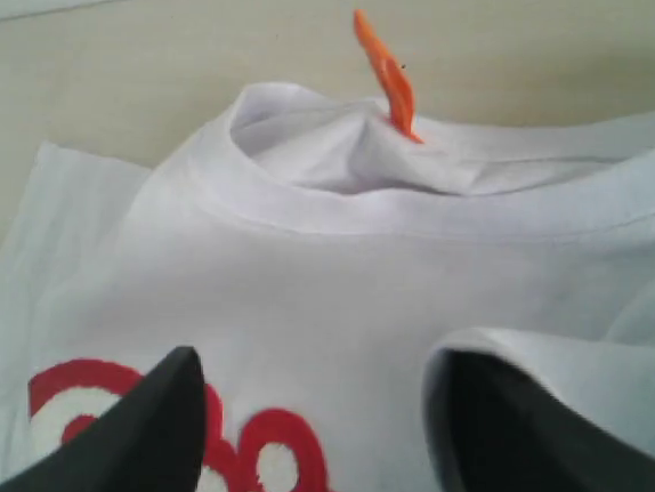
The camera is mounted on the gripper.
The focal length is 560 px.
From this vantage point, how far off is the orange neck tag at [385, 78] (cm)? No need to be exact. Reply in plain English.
The depth is 15 centimeters.
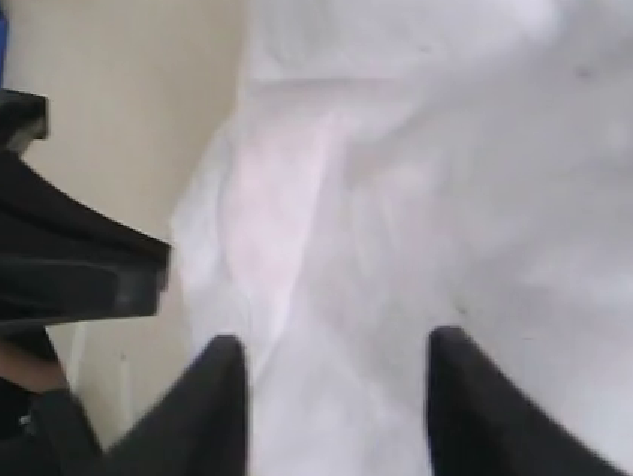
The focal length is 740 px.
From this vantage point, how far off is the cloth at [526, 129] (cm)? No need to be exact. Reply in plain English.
The depth is 22 centimeters.
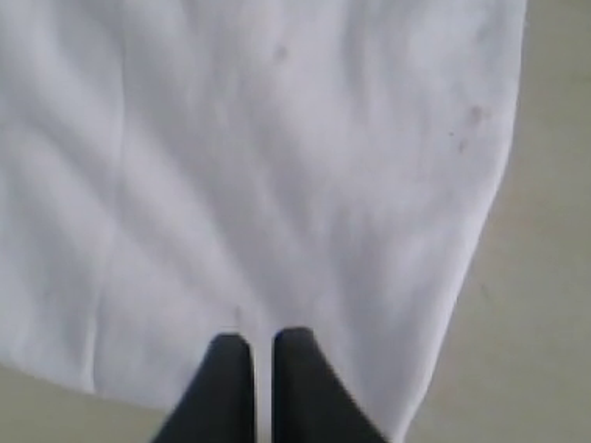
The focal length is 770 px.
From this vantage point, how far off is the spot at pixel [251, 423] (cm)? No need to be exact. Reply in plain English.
The depth is 9 centimeters.
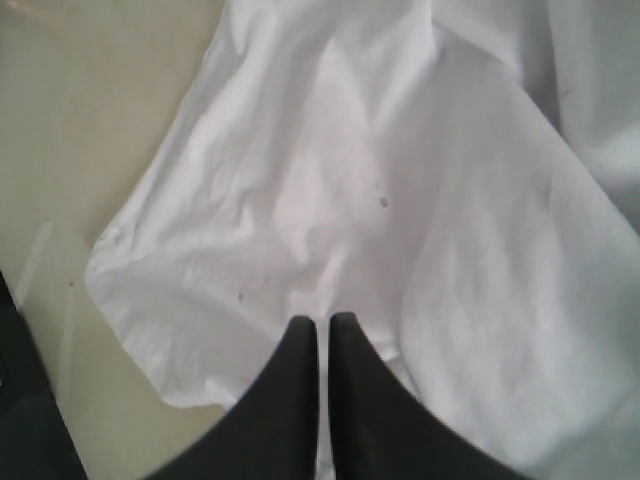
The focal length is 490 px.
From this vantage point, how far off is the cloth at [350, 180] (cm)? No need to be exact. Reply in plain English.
The depth is 25 centimeters.
